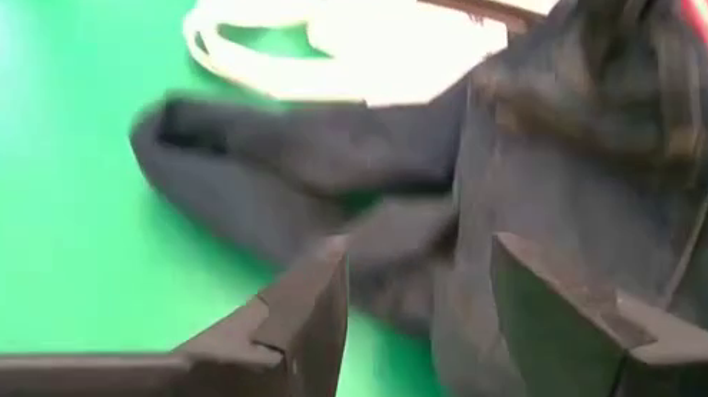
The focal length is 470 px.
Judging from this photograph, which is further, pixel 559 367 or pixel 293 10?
pixel 293 10

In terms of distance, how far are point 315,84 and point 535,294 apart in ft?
1.360

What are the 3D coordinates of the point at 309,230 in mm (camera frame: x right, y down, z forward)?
(-31, 22, 326)

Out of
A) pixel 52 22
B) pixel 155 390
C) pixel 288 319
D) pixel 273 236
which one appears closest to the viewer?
pixel 155 390

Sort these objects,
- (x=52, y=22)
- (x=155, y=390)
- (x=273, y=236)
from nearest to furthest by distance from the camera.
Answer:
(x=155, y=390) < (x=273, y=236) < (x=52, y=22)

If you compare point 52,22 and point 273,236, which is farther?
point 52,22

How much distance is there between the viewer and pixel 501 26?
583 mm

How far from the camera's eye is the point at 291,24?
502mm

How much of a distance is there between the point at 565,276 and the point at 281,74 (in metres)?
0.420

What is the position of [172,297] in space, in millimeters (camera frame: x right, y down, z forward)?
(-135, 74, 350)

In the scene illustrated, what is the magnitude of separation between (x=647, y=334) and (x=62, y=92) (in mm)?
471

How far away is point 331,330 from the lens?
0.084 meters

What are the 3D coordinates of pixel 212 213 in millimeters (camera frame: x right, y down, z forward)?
(-96, 10, 317)

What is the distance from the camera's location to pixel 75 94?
41.2 cm

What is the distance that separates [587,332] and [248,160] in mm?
295

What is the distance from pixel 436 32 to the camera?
1.806 feet

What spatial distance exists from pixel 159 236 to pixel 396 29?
34.9cm

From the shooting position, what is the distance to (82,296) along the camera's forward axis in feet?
1.105

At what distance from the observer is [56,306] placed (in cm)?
33.0

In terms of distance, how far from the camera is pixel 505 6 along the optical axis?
60.0 centimetres

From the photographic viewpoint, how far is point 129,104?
0.420 meters

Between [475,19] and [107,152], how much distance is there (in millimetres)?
453

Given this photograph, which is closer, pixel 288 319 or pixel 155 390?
pixel 155 390
